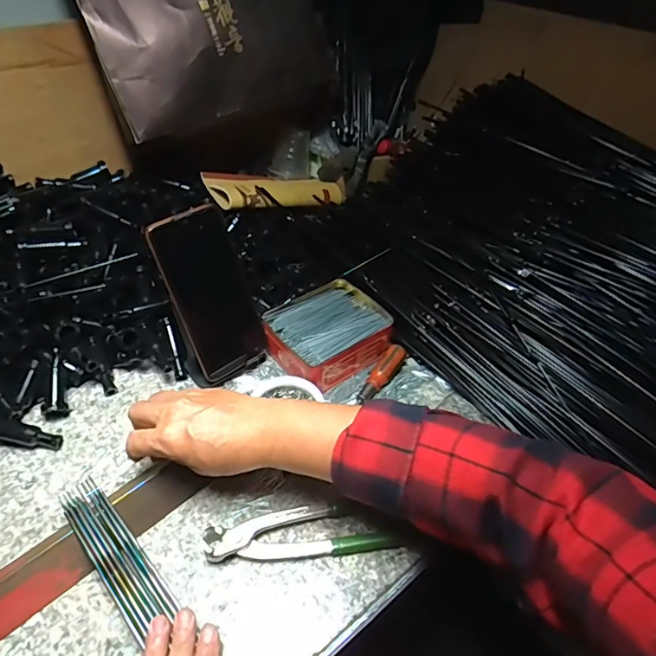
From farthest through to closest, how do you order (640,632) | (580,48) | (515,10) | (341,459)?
1. (515,10)
2. (580,48)
3. (341,459)
4. (640,632)

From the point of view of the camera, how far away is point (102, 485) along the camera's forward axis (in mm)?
442

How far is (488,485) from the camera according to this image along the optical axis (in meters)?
0.304

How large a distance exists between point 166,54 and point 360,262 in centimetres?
31.7

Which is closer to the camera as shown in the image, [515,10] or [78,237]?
[78,237]

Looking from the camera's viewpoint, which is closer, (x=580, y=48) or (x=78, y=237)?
(x=78, y=237)

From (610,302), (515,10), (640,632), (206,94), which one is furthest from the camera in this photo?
(515,10)

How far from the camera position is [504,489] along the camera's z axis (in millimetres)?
299

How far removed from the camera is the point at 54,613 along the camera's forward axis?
1.199ft

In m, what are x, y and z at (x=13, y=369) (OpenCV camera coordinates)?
(-0.315, 0.041, 0.490)

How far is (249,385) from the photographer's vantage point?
1.730ft

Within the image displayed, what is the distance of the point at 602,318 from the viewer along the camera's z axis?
0.505 metres

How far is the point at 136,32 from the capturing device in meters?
0.525

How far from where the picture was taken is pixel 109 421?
49.4 cm

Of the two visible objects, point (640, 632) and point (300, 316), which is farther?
point (300, 316)

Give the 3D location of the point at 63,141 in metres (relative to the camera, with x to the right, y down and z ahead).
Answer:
(-0.330, -0.233, 0.611)

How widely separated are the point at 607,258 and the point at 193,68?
1.645ft

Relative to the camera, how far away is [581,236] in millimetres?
540

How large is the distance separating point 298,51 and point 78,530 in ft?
1.887

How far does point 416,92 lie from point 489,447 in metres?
0.757

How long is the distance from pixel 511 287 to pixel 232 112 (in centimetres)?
39.5

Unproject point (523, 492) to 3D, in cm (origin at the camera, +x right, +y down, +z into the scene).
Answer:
(12.1, 10.2, 30.3)

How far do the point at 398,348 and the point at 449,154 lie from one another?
326 millimetres
